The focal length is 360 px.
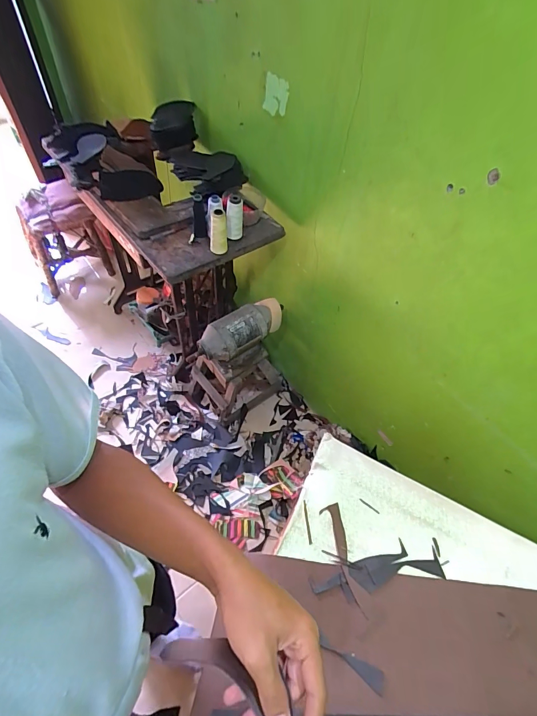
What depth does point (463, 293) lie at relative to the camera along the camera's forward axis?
790 mm

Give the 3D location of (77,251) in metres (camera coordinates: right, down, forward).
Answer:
(-0.990, -0.554, 1.885)

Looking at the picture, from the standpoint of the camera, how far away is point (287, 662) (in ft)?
1.033

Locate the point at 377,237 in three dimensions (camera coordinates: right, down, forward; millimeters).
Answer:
(267, -297, 892)

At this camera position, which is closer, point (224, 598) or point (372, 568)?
point (224, 598)

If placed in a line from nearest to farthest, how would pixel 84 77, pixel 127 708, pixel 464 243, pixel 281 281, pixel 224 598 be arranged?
pixel 224 598 → pixel 127 708 → pixel 464 243 → pixel 281 281 → pixel 84 77

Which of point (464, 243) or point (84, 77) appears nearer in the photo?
point (464, 243)

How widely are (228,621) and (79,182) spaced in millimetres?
1167

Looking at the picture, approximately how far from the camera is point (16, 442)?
0.241m

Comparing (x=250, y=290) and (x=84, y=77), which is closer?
(x=250, y=290)

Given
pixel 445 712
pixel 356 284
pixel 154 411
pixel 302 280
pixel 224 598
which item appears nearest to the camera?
pixel 224 598

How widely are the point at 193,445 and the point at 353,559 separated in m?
0.963

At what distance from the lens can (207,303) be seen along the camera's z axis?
1.414m

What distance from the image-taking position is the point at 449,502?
607 mm

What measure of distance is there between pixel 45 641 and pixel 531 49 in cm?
97.1

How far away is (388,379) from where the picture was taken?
3.716ft

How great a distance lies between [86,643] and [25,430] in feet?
0.595

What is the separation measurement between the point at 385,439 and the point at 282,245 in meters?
0.766

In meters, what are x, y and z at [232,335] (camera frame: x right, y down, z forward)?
(-0.111, -0.070, 1.128)

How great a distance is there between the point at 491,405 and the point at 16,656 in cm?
94.6

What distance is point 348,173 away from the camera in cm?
87.3

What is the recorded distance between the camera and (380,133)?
28.43 inches

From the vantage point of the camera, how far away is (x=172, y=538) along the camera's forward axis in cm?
34.4
